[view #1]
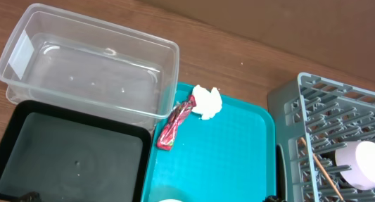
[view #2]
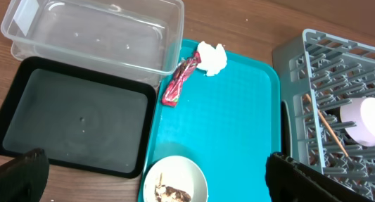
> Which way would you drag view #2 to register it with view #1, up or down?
Down
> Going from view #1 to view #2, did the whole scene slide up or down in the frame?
Up
